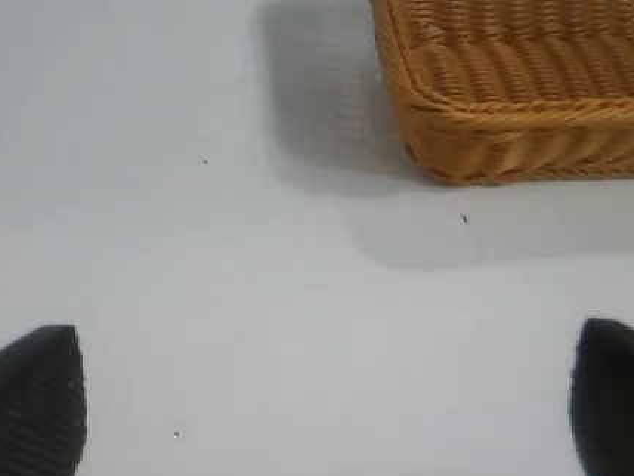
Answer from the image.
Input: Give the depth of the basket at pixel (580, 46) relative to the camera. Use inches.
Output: That's 21 inches.
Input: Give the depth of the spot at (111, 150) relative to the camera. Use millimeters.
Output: It's roughly 480 millimeters from the lens.
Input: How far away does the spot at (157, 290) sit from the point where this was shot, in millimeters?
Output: It's 420 millimeters away.
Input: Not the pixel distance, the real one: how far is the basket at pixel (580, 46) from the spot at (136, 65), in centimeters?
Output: They're about 32 centimeters apart.
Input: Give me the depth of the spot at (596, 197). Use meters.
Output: About 0.47 meters.
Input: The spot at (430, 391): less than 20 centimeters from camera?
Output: no
